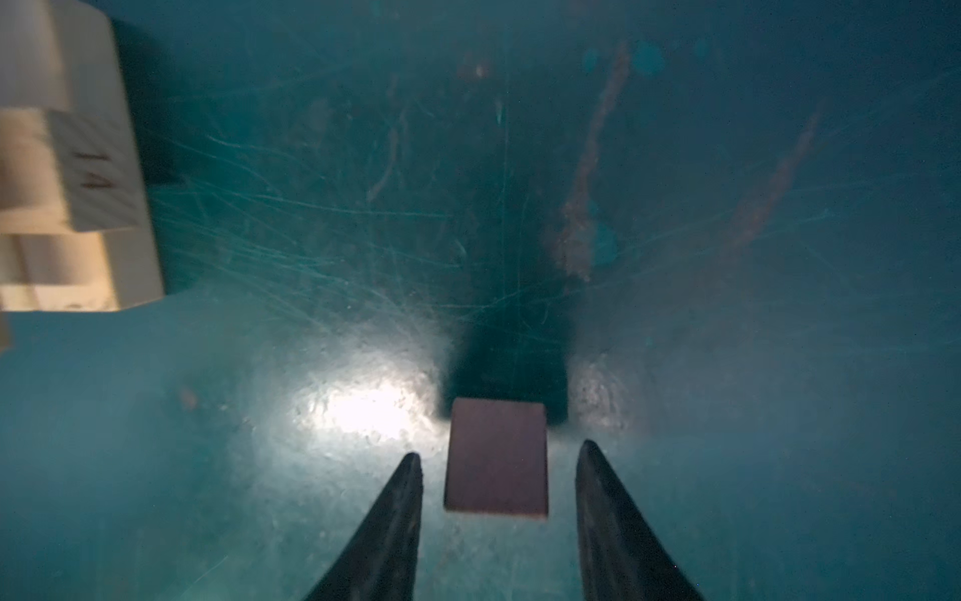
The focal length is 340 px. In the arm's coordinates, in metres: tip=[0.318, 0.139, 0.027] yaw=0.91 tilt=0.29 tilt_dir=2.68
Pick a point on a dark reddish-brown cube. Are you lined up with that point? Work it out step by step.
Dark reddish-brown cube: at (498, 430)
Going straight down, the gripper lands at: (478, 468)
Error right in the image ~ 0.006 m
Error up in the image ~ 0.006 m
Image right, in the arm's axes = (cos(yaw), sin(yaw)) = (cos(0.91), sin(0.91)) = (0.614, 0.790)
Image up, in the arm's axes = (-sin(yaw), cos(yaw)) = (-0.790, 0.614)
Move = error right * image right + error up * image up = 0.006 * (0.614, 0.790) + 0.006 * (-0.790, 0.614) = (-0.001, 0.008) m
New position = tip + move = (0.318, 0.139) + (-0.001, 0.008) = (0.317, 0.147) m
Distance to move = sqrt((-0.001)**2 + 0.008**2) = 0.008 m
Lined up (within 0.02 m)? 0.008 < 0.02, so yes
